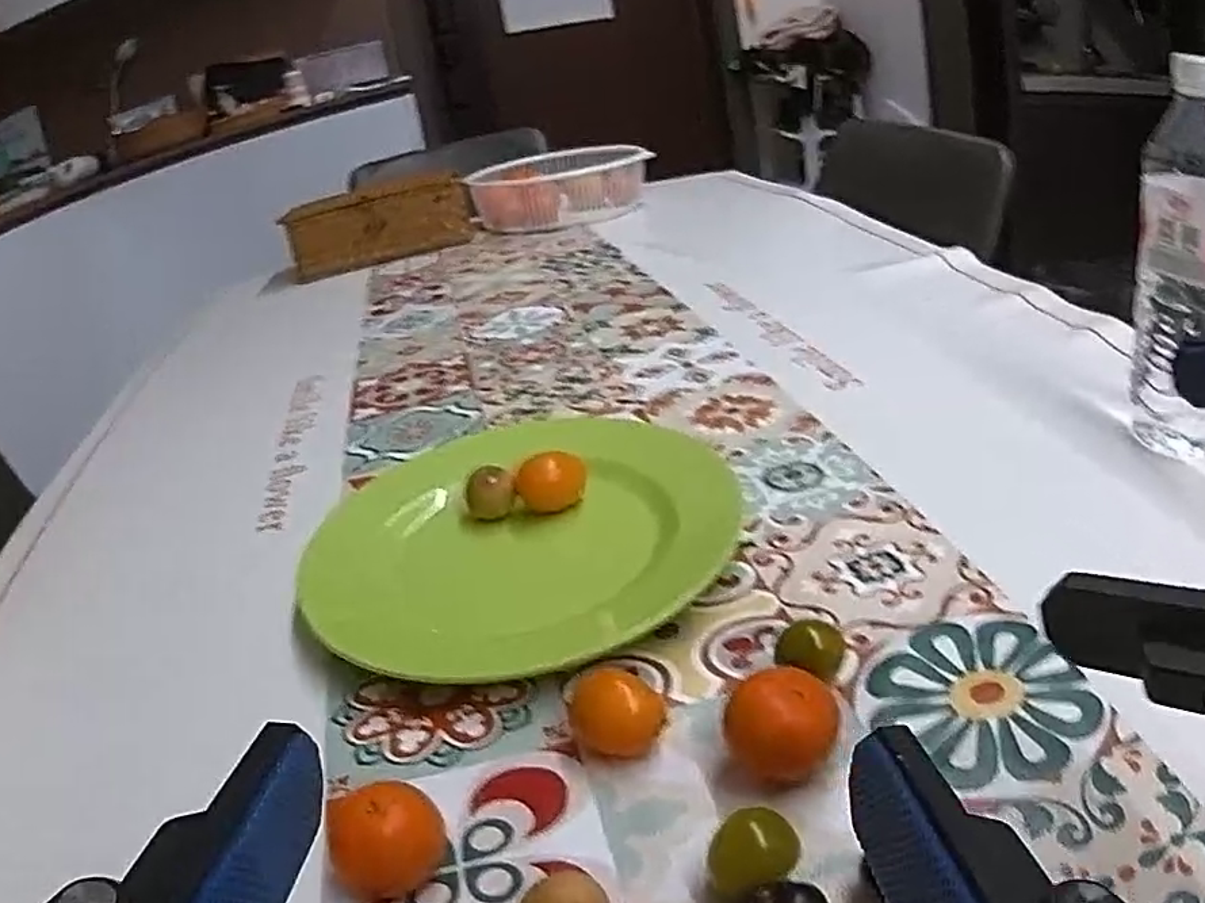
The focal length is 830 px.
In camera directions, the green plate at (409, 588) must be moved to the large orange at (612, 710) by 9.3 cm to the right, 3.1 cm down and 11.4 cm back.
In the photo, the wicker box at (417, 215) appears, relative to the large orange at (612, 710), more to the left.
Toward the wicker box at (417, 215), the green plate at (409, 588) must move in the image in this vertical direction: up.
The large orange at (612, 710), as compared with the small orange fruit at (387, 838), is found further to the right in the image.
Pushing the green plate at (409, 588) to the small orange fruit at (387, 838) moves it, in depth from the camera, closer
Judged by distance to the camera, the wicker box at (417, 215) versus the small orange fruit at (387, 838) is farther.
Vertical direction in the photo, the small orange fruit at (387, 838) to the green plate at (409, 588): up.
